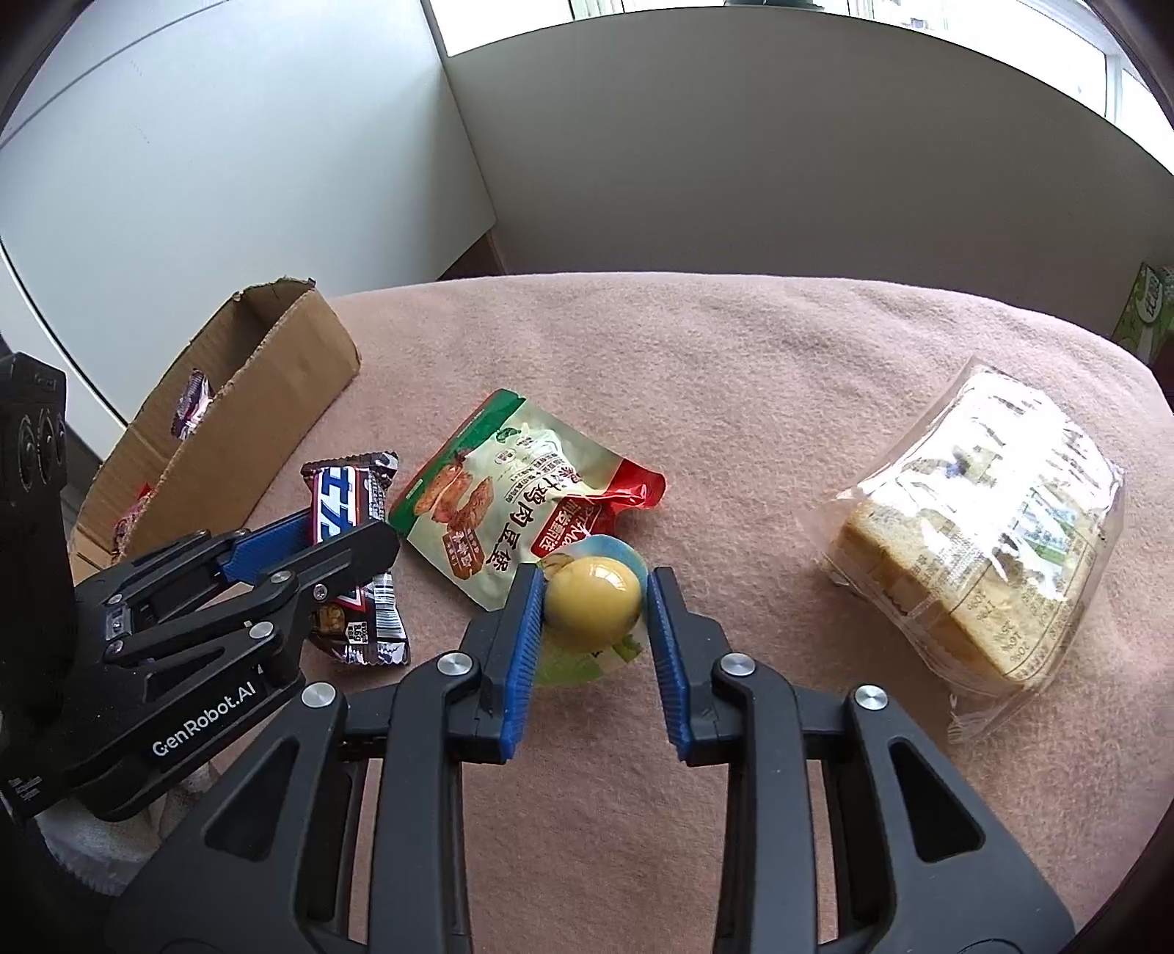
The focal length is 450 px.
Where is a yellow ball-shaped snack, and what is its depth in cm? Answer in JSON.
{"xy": [593, 597], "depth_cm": 11.0}
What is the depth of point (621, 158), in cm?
53.0
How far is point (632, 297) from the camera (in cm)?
22.9
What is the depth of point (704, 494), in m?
0.155
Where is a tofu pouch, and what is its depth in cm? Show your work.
Location: (515, 485)
Endpoints: (452, 580), (584, 437)
Size in pixels = sqrt((584 - 452)^2 + (580 - 437)^2) = 195 px
Real size: about 7.2 cm
Depth = focal length * real size / size in pixels = 450 * 7.2 / 195 = 16.6 cm
